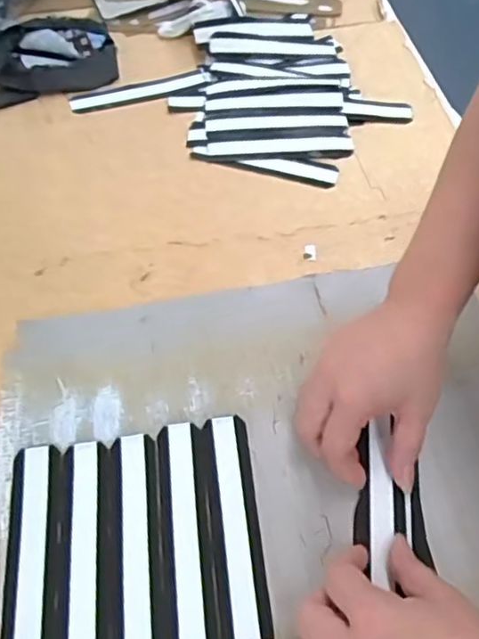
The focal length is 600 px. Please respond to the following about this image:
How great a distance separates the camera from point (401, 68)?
2.084ft

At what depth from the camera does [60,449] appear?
1.440 feet

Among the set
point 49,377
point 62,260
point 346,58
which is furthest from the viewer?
point 346,58

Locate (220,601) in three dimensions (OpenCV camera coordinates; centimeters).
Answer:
(-1.0, 17.1, 38.7)

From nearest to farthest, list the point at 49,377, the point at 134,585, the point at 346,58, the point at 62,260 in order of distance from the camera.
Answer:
the point at 134,585, the point at 49,377, the point at 62,260, the point at 346,58

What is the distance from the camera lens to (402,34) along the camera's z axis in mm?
670

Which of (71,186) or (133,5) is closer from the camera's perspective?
(71,186)

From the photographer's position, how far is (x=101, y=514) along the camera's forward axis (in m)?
0.416

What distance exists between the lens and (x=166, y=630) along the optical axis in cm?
38.0

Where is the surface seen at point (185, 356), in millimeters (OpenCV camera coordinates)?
(-39, 26, 466)

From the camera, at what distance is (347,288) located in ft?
1.588

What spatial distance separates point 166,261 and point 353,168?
0.660ft

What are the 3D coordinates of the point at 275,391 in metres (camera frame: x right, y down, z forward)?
(0.028, 0.052, 0.452)

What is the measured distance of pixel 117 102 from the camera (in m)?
0.622

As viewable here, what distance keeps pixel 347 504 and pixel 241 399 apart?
0.344 feet

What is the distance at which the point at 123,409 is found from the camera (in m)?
0.450

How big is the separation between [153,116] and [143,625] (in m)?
0.450

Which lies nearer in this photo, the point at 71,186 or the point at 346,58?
the point at 71,186

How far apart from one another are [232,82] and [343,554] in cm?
46.8

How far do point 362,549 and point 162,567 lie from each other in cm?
12.7

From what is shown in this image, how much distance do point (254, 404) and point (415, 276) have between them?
6.05 inches

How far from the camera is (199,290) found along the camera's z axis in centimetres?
49.7

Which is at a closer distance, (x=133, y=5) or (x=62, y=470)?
(x=62, y=470)
